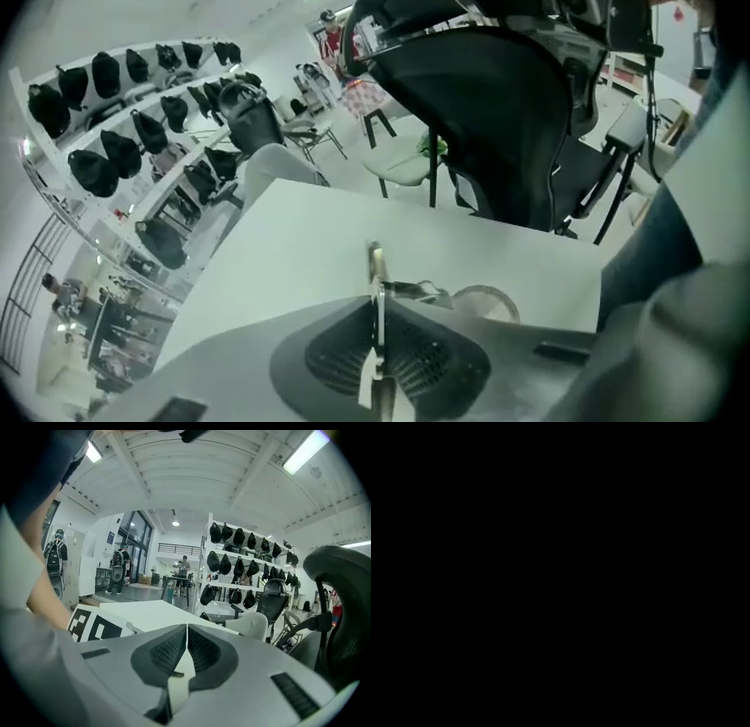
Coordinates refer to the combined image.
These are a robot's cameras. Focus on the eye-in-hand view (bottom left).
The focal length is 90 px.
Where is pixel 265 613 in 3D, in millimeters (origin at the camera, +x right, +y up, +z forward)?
(843, -364, 721)

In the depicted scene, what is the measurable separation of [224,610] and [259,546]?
49.86 inches

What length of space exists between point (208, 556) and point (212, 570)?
7.48 inches

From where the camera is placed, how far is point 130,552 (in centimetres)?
433.6

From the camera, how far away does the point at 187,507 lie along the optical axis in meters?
1.735

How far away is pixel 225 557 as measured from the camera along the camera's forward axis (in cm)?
103.9

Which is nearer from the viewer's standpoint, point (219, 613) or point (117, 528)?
point (219, 613)

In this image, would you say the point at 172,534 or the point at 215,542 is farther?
the point at 172,534

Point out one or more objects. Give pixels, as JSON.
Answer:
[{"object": "table", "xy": [151, 607]}]

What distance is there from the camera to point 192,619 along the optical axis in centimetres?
59.7

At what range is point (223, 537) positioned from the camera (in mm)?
1063

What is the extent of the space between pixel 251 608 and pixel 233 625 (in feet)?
1.804

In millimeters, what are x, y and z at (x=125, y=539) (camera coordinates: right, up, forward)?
(-3129, 2034, 3703)

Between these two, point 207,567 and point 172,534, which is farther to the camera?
point 172,534

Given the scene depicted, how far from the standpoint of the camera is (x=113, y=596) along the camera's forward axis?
2.123 m

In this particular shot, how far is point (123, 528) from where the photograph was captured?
3.362 metres

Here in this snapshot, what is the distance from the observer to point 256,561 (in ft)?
3.525

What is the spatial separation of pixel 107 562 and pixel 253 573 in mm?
4357
